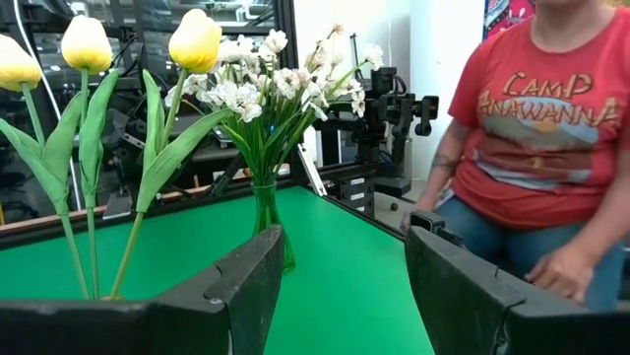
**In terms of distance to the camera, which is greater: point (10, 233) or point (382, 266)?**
Point (10, 233).

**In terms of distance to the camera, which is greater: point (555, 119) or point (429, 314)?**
Point (555, 119).

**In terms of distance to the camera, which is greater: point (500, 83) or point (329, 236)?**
Point (500, 83).

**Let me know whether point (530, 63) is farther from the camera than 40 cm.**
Yes.

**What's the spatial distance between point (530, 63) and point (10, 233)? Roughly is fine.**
110 cm.

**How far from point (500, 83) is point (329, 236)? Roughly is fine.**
50 cm.

